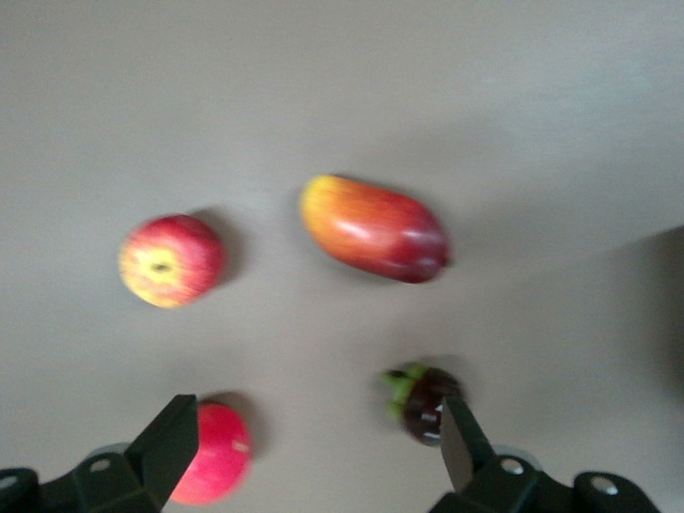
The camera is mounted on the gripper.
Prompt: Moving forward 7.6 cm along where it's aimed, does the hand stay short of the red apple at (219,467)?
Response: Yes.

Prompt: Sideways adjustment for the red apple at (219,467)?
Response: Left: 9.1 cm.

